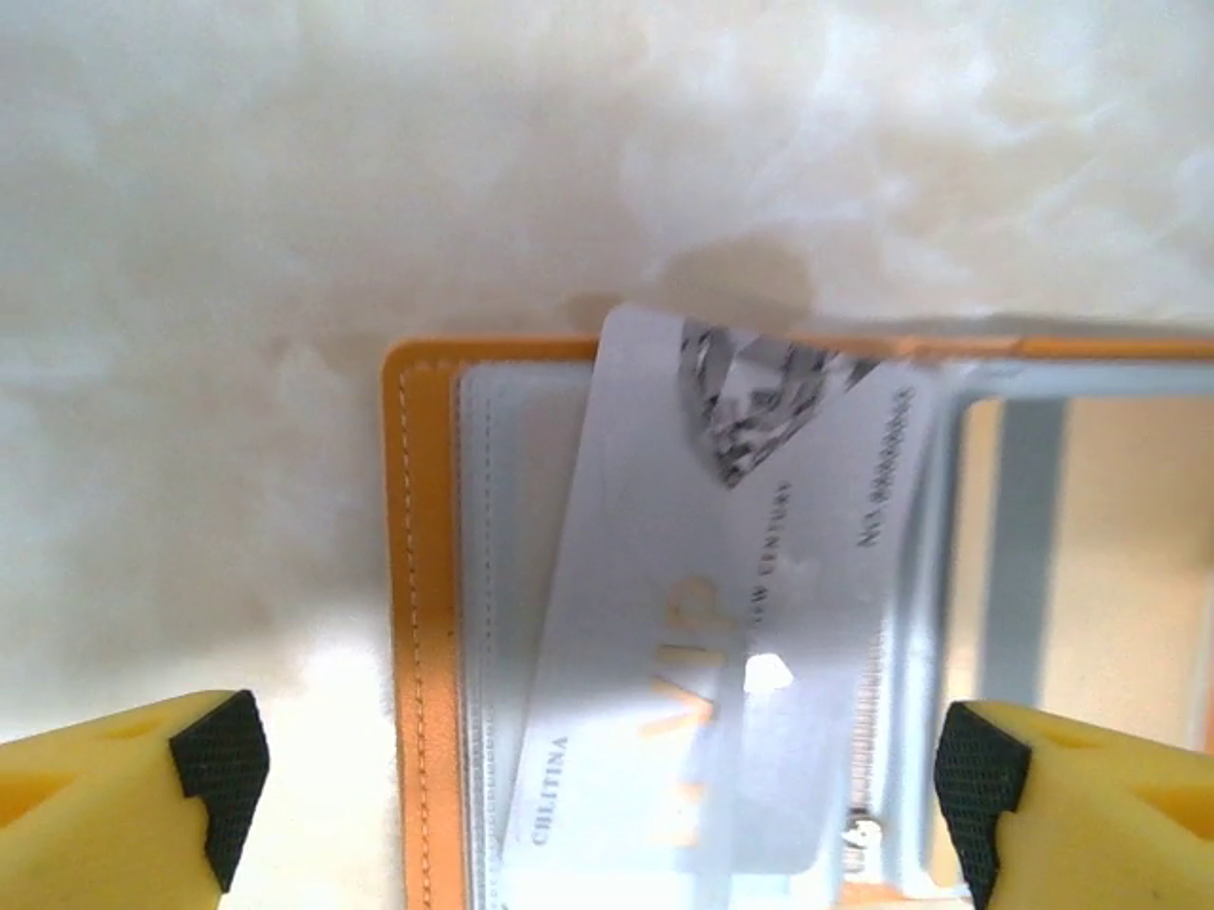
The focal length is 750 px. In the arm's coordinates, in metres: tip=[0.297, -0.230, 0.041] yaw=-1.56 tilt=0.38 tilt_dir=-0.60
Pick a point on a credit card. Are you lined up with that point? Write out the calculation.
Credit card: at (748, 463)
Going straight down, the gripper lands at: (567, 659)
Gap right in the image ≈ 0.026 m
Gap up in the image ≈ 0.032 m
Image right, in the arm's axes = (cos(yaw), sin(yaw)) = (cos(-1.56), sin(-1.56)) = (0.011, -1.000)
Image up, in the arm's axes = (-sin(yaw), cos(yaw)) = (1.000, 0.011)
Move = gap right * image right + gap up * image up = 0.026 * (0.011, -1.000) + 0.032 * (1.000, 0.011) = (0.032, -0.026) m
Target = tip + move = (0.297, -0.230) + (0.032, -0.026) = (0.329, -0.256) m
Length of the move = sqrt(0.032^2 + (-0.026)^2) = 0.041 m
Lined up (within 0.02 m)? 0.041 >= 0.02, so no
